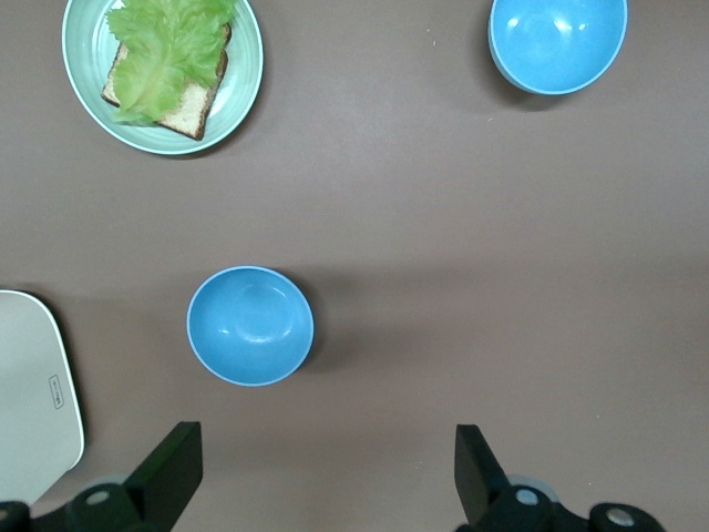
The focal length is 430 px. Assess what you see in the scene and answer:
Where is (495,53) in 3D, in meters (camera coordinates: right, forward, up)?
(0.137, 0.423, 0.215)

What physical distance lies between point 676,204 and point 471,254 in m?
0.245

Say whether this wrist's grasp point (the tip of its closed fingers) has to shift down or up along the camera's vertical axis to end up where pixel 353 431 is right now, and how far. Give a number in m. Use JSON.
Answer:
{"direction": "down", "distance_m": 0.141}

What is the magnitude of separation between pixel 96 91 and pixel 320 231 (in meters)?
0.277

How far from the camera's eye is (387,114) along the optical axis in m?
0.472

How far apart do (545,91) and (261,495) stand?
58.3 centimetres

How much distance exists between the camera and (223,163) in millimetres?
478

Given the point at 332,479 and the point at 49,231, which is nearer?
the point at 49,231

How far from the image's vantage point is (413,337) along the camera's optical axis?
0.520 metres

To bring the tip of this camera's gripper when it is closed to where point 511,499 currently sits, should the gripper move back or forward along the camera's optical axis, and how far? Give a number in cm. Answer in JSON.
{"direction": "back", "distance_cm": 6.1}

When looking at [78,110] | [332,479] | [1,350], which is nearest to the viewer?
[1,350]

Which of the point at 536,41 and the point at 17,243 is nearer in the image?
the point at 536,41

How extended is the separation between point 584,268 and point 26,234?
65.1 centimetres

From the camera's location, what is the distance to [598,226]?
499 mm

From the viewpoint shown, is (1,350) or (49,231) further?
(49,231)

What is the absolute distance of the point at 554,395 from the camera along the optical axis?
21.19 inches

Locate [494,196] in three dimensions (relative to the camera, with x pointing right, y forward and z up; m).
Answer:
(0.156, 0.490, 0.085)

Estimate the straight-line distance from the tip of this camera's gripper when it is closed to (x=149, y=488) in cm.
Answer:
6.8

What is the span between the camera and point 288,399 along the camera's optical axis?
0.533 m

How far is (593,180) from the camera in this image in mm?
489

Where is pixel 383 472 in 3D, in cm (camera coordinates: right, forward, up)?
(3.4, 55.4, -26.2)

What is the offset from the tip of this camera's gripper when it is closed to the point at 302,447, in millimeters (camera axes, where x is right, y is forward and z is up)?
(-60, 381, -162)

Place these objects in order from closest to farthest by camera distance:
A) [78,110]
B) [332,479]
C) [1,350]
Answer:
1. [1,350]
2. [78,110]
3. [332,479]

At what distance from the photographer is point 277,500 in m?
0.560

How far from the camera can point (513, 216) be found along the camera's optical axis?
495 mm

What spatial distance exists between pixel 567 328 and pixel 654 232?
150mm

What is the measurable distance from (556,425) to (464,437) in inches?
19.11
